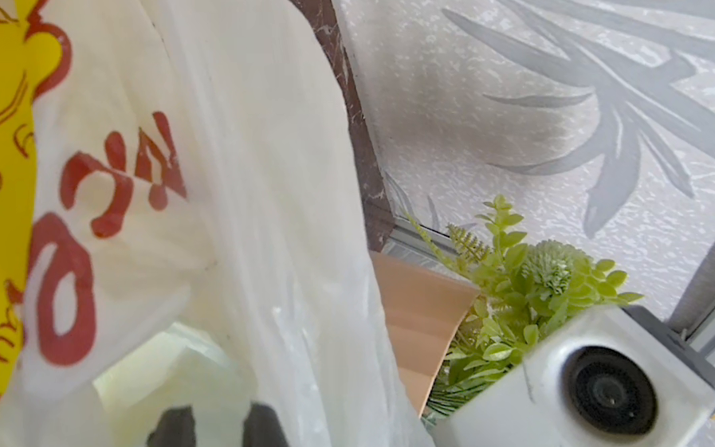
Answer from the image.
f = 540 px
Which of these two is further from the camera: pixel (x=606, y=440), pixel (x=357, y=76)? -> pixel (x=357, y=76)
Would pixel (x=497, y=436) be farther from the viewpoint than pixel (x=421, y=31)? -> No
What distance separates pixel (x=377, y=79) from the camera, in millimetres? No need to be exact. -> 644
